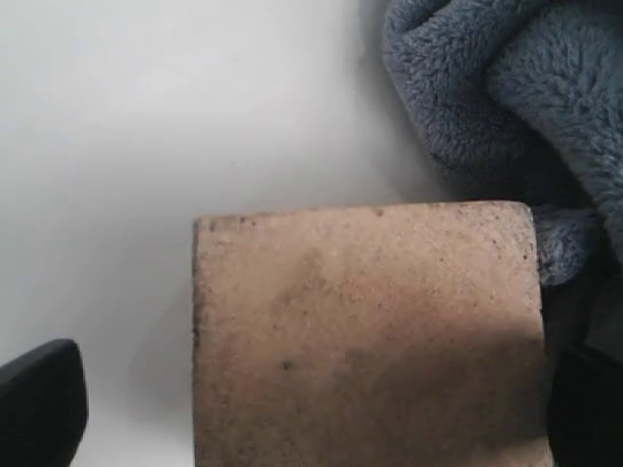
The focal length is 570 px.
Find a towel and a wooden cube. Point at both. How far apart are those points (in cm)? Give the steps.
Towel: pixel (542, 105), depth ≈ 16.1 cm
Wooden cube: pixel (370, 368), depth ≈ 12.3 cm
Offset across the image ≈ 8.4 cm
Depth offset = 16.1 − 12.3 = 3.8 cm
Distance = √(offset across the image² + depth offset²) = √(8.4² + 3.8²) = 9.2 cm
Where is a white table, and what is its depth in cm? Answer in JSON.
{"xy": [115, 173], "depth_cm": 20.0}
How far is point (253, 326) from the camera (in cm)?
12.1
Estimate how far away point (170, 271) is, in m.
0.20
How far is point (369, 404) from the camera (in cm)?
12.2
